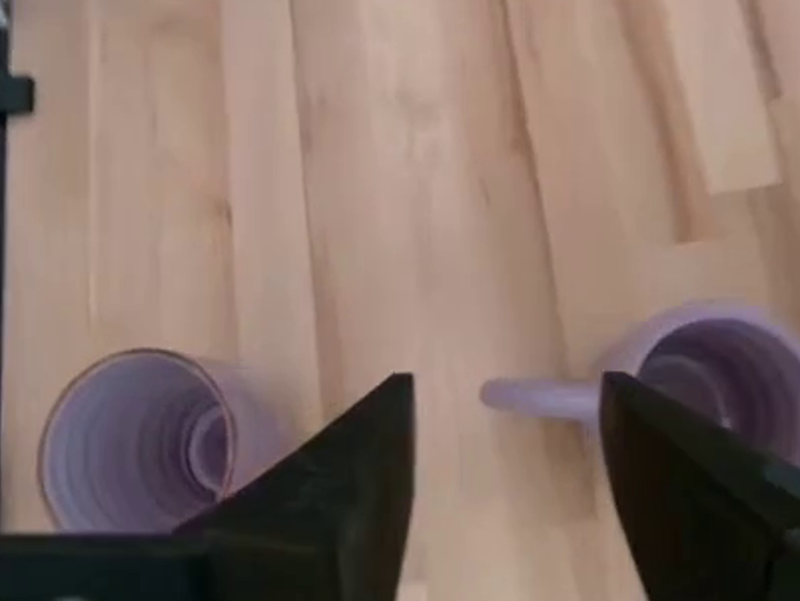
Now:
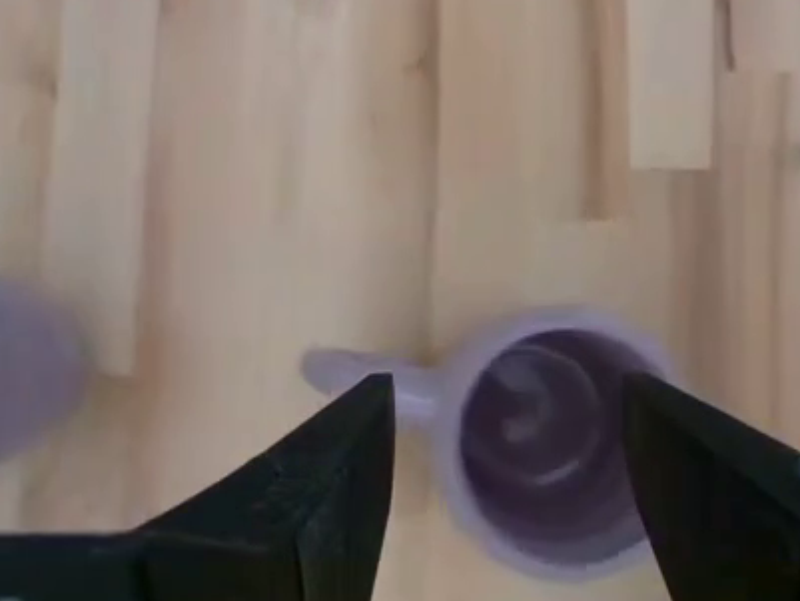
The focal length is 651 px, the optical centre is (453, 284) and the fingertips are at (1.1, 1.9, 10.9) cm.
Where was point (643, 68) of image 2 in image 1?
[703, 112]
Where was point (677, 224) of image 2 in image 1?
[762, 233]
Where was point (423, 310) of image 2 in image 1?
[558, 336]
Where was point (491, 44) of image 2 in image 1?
[571, 118]
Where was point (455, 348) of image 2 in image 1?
[595, 362]
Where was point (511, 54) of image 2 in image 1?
[589, 122]
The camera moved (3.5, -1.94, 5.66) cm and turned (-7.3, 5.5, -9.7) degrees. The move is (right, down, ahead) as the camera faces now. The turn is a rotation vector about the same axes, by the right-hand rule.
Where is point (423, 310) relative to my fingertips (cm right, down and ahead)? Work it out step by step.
Same point in image 1: (558, 336)
Lens distortion: small
With the camera's turn undone = (558, 336) rotated by (7.3, -5.5, 9.7) degrees = (492, 265)
Parallax in x = 492 − 423 = 69 px
Pixels from centre = 492 − 453 = 39 px
Depth = (focal length × move right − pixels from centre × move ahead) / parallax = (651 × 3.5 − 39 × 5.66) / 69 = (2278.5 − 220.74) / 69 = 2057.76 / 69 = 29.8 cm
Right of the camera = (x − centre x) × depth / focal length = (423 − 453) × 29.8 / 651 = -1.4 cm
Down from the camera = (y − centre y) × depth / focal length = (310 − 284) × 29.8 / 651 = 1.2 cm
Offset = (right, down, depth) − fingertips = (-1.4, 1.2, 29.8) − (1.1, 1.9, 10.9) = (-2.5, -0.7, 18.9) cm
Would closing now pinch that exact spot? no
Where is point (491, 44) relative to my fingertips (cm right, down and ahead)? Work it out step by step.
Same point in image 1: (571, 118)
Lens distortion: small
With the camera's turn undone = (571, 118) rotated by (7.3, -5.5, 9.7) degrees = (545, 48)
Parallax in x = 545 − 491 = 54 px
Pixels from centre = 545 − 453 = 92 px
Depth = (focal length × move right − pixels from centre × move ahead) / parallax = (651 × 3.5 − 92 × 5.66) / 54 = (2278.5 − 520.72) / 54 = 1757.78 / 54 = 32.6 cm
Right of the camera = (x − centre x) × depth / focal length = (491 − 453) × 32.6 / 651 = 1.9 cm
Down from the camera = (y − centre y) × depth / focal length = (44 − 284) × 32.6 / 651 = -12.0 cm
Offset = (right, down, depth) − fingertips = (1.9, -12.0, 32.6) − (1.1, 1.9, 10.9) = (0.8, -13.9, 21.7) cm
Would closing now pinch that exact spot? no
